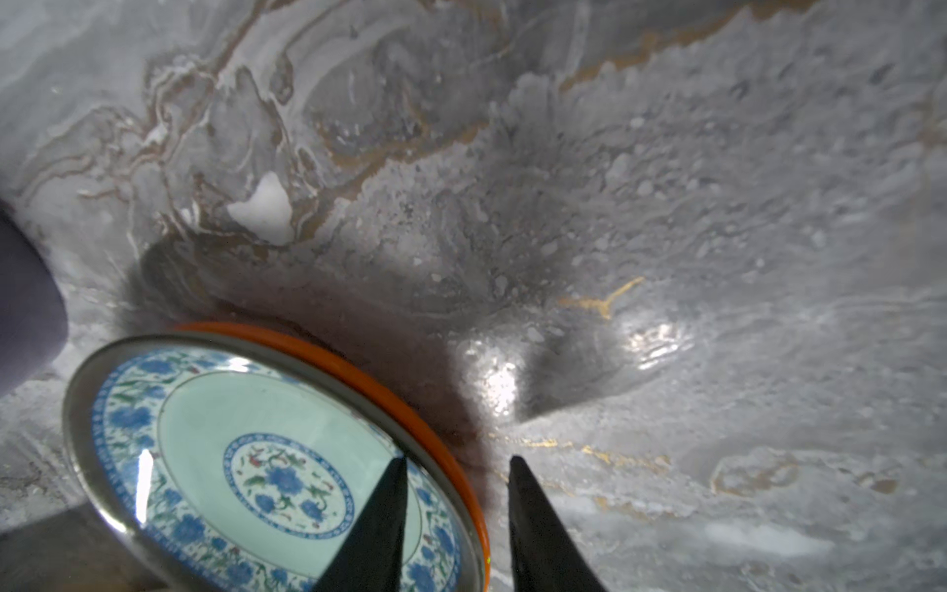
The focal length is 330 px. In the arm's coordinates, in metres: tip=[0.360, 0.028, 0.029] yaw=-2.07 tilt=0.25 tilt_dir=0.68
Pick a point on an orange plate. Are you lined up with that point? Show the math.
Orange plate: pixel (261, 336)
Spot straight below the gripper: (453, 476)
Offset right in the picture ≈ -0.054 m
Offset up in the picture ≈ 0.037 m
Picture right, in the arm's axes = (cos(yaw), sin(yaw)) = (cos(-2.07), sin(-2.07)) = (-0.479, -0.878)
Picture up, in the arm's axes = (-sin(yaw), cos(yaw)) = (0.878, -0.479)
Move = offset right · picture right + offset up · picture up = -0.054 · (-0.479, -0.878) + 0.037 · (0.878, -0.479) = (0.058, 0.030) m
New position = tip + move = (0.360, 0.028) + (0.058, 0.030) = (0.418, 0.058) m
Length of the move = √(0.058² + 0.030²) = 0.065 m
Lined up (within 0.02 m)? 0.065 ≥ 0.02, so no
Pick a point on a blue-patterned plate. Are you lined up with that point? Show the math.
Blue-patterned plate: pixel (244, 465)
Spot straight below the gripper: (453, 476)
Offset right in the picture ≈ -0.084 m
Offset up in the picture ≈ -0.024 m, ignoring height (the point only appears above the landing spot because of the viewpoint)
Picture right, in the arm's axes = (cos(yaw), sin(yaw)) = (cos(-2.07), sin(-2.07)) = (-0.479, -0.878)
Picture up, in the arm's axes = (-sin(yaw), cos(yaw)) = (0.878, -0.479)
Move = offset right · picture right + offset up · picture up = -0.084 · (-0.479, -0.878) + (-0.024) · (0.878, -0.479) = (0.019, 0.085) m
New position = tip + move = (0.360, 0.028) + (0.019, 0.085) = (0.379, 0.113) m
Length of the move = √(0.019² + 0.085²) = 0.087 m
Lined up (within 0.02 m)? 0.087 ≥ 0.02, so no
